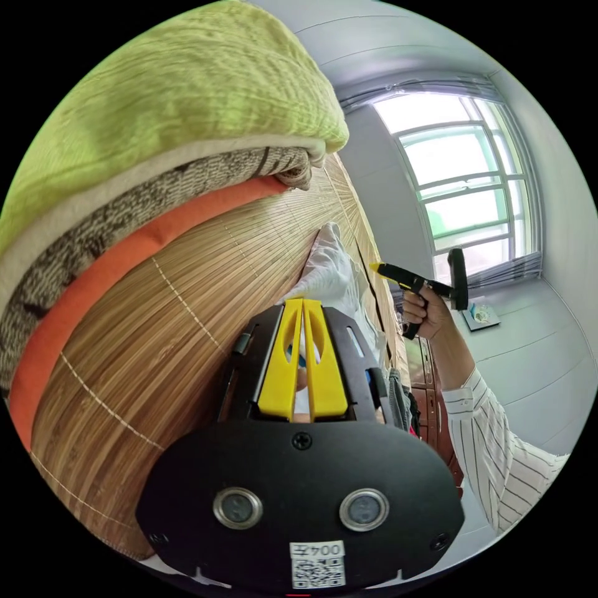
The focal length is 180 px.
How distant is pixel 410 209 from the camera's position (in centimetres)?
250.7

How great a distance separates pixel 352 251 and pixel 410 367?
2161mm

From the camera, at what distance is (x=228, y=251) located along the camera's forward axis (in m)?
0.209

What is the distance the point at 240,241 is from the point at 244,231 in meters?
0.021

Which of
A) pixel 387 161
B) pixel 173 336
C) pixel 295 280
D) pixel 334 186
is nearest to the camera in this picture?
pixel 173 336

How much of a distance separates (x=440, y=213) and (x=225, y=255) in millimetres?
3780

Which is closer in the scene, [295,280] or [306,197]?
[295,280]

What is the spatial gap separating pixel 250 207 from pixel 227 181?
5.83 inches

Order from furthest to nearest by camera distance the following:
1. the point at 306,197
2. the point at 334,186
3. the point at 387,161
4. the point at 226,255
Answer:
the point at 387,161, the point at 334,186, the point at 306,197, the point at 226,255

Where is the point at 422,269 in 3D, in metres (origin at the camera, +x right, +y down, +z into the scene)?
(2.451, -0.701, 3.002)

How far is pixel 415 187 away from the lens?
2.274 m

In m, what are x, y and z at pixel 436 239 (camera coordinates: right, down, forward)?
(2.637, -1.252, 2.662)

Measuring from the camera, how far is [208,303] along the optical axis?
0.579 ft

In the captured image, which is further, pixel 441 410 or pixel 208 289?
pixel 441 410

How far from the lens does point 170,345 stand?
0.134 metres

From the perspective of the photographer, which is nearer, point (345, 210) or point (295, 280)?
point (295, 280)

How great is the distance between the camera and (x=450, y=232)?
246.5 cm

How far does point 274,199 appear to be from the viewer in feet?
1.015

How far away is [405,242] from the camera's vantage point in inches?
112.17

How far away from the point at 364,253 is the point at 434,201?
2752mm

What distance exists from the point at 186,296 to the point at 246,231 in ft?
0.437

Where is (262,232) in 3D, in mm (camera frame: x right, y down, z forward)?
(-61, -116, 267)

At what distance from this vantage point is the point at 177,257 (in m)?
0.153
